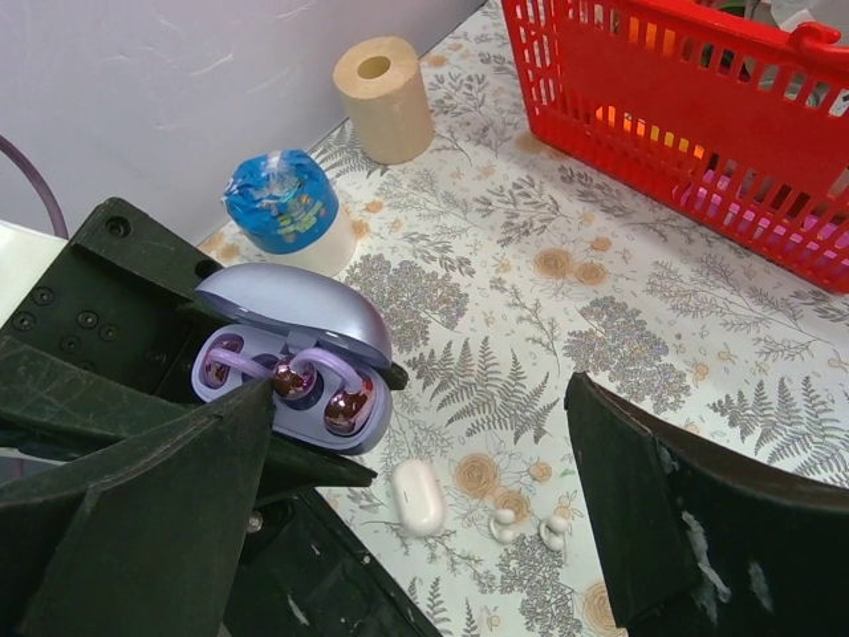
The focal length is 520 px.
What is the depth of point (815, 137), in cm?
37.0
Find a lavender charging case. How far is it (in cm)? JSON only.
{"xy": [281, 305], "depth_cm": 14.3}
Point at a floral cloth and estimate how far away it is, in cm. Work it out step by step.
Pixel: (518, 271)
Opposite edges: (347, 520), (691, 222)
Apparent size = sqrt((691 - 347)^2 + (520 - 222)^2) = 455 px
Actual size: about 46.1 cm
Distance = focal length * actual size / apparent size = 520 * 46.1 / 455 = 52.7 cm
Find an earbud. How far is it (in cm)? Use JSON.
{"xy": [349, 408], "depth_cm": 14.9}
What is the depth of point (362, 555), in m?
0.47
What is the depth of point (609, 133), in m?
0.54
